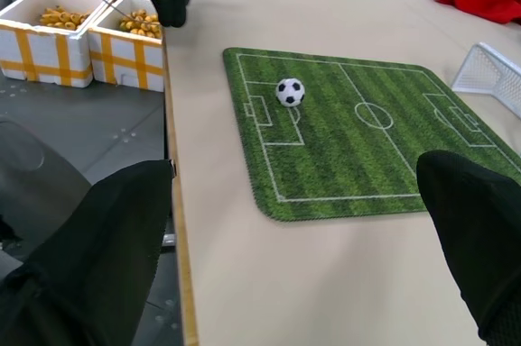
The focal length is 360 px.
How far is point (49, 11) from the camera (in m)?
1.48
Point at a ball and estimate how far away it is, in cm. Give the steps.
Position in the image: (290, 90)
Edge pixels: (275, 92), (304, 92)
Span in the image = 304 − 275 = 29 px
Actual span ≈ 2.2 cm
Depth = focal length × actual span / span in the image = 360 × 2.2 / 29 = 27.3 cm
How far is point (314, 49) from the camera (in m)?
0.38
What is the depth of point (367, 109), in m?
0.30
